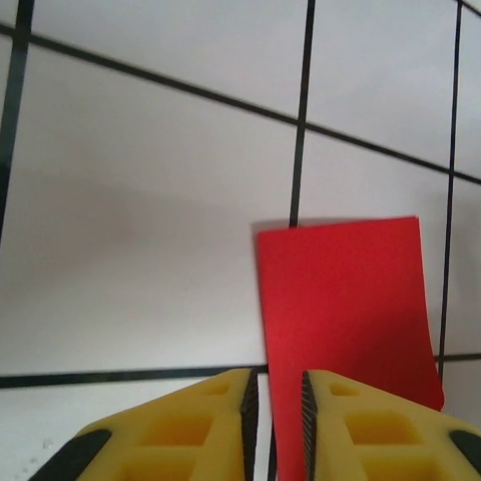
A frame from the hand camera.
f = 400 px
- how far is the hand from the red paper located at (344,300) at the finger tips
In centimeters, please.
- Looks like 8.5 cm.
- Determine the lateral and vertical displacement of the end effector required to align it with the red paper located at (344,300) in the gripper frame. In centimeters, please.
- It's 2.8 cm right and 2.7 cm down in the gripper's frame.
